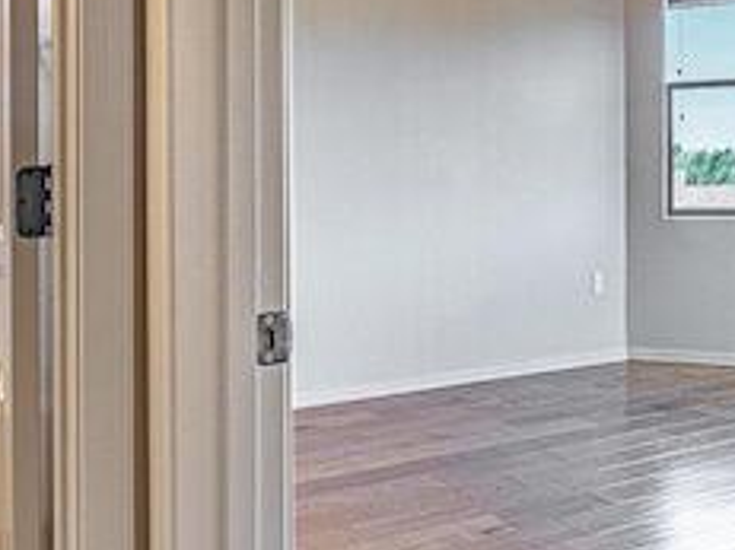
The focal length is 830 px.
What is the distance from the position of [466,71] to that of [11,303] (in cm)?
331

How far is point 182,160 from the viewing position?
33.6 inches

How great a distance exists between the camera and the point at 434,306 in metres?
4.09

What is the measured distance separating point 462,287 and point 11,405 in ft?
10.6

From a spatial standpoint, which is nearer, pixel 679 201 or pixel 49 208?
pixel 49 208

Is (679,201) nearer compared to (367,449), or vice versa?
(367,449)

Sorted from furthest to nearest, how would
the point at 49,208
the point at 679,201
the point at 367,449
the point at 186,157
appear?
the point at 679,201 > the point at 367,449 > the point at 49,208 > the point at 186,157

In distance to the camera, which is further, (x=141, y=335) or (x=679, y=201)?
(x=679, y=201)

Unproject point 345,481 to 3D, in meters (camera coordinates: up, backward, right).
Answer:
(-0.68, -2.95, -0.10)

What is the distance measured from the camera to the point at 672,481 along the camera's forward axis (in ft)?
9.95

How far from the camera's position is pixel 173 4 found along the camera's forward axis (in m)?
0.83

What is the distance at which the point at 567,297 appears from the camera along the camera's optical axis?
453cm

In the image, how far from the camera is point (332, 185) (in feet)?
12.2

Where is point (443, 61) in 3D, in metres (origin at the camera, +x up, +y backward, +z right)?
(1.05, -3.98, 0.35)

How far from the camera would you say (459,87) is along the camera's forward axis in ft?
13.3

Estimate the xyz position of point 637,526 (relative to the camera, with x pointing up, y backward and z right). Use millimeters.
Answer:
(-711, -2672, 764)

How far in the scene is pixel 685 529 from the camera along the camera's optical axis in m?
2.67

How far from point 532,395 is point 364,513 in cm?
154

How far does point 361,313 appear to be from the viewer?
12.7 feet

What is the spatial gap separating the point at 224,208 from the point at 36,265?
342 millimetres

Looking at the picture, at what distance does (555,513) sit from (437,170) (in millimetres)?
1791

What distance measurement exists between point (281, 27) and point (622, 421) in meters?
3.12

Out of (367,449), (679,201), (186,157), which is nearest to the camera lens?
(186,157)
